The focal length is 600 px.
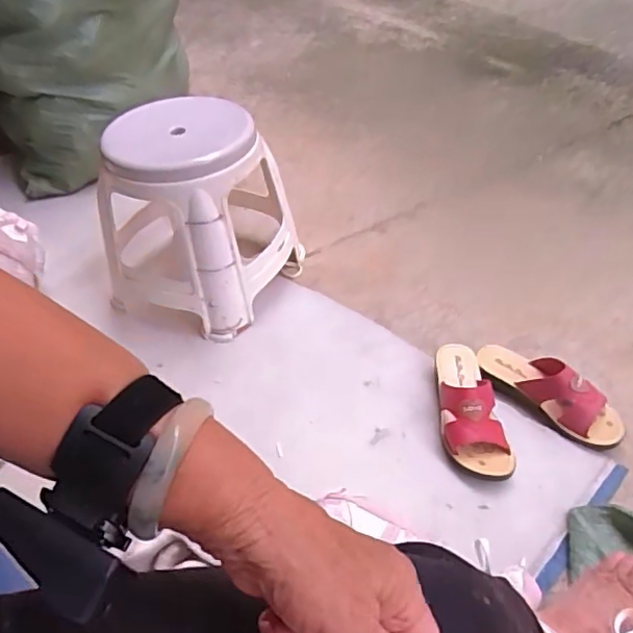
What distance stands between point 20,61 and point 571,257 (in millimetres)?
1133

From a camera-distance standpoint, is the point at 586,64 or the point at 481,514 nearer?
the point at 481,514

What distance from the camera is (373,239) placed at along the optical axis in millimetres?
1212

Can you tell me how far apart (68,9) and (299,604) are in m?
1.285

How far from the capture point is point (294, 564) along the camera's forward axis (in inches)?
9.82

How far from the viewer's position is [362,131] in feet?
4.968

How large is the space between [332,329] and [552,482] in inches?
16.43

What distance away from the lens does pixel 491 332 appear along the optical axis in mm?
1003

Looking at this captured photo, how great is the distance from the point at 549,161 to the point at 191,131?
0.898 meters

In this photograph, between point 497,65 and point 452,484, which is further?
point 497,65

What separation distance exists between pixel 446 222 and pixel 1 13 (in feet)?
3.097

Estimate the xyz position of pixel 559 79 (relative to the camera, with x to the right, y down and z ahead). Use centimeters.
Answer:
(70.8, -68.9, 175.2)

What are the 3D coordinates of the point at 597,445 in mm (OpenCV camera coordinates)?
(388, 178, 832)

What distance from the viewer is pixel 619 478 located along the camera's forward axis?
817 mm

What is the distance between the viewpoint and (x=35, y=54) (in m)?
1.201

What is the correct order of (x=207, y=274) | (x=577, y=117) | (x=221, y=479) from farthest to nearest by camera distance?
1. (x=577, y=117)
2. (x=207, y=274)
3. (x=221, y=479)

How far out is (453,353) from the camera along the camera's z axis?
935mm

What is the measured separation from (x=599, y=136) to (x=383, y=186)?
0.611 meters

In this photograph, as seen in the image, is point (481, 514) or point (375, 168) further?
point (375, 168)

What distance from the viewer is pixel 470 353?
3.058 ft

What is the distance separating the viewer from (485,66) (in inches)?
73.91

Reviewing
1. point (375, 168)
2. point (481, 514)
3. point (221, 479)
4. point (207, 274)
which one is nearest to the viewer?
point (221, 479)

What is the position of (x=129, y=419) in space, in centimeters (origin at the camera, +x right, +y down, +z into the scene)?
(-8.2, 4.5, 26.3)
